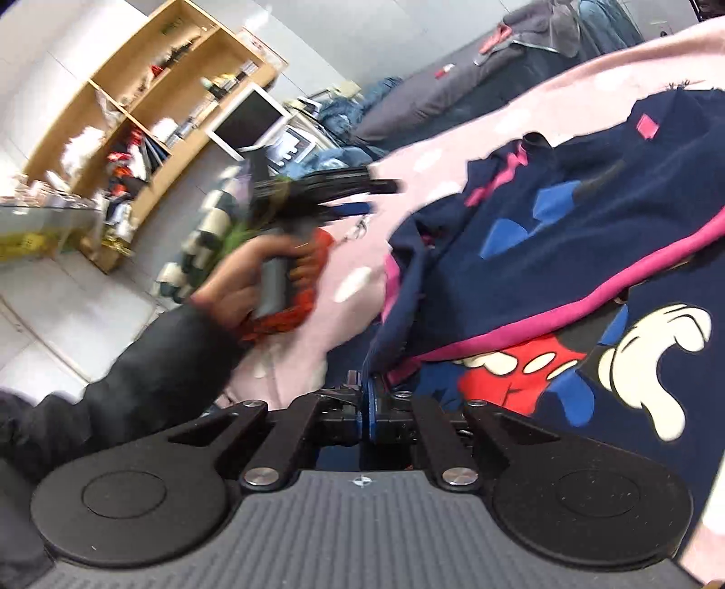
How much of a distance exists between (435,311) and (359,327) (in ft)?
0.42

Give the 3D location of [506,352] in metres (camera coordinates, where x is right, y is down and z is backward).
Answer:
(0.098, 0.037, -0.213)

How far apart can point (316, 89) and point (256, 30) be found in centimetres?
74.9

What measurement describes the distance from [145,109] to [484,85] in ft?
5.10

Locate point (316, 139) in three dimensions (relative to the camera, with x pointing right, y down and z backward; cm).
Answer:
(-20.9, -70.1, -137.5)

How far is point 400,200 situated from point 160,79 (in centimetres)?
150.1

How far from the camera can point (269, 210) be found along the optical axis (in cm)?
32.7

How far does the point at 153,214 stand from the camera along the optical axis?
154.3cm

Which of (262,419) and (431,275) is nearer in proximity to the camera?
(262,419)

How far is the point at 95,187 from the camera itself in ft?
4.16

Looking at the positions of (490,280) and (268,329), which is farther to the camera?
(268,329)

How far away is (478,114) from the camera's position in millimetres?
954

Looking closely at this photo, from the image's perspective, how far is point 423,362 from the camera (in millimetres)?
268

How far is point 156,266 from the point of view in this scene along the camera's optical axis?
1606 mm

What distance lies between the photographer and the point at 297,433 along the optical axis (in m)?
0.07

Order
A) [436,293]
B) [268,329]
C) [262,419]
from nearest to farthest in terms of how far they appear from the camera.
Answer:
[262,419]
[436,293]
[268,329]

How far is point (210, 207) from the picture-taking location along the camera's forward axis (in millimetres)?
453

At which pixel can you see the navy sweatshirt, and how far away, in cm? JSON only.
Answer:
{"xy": [589, 236], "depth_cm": 20.1}
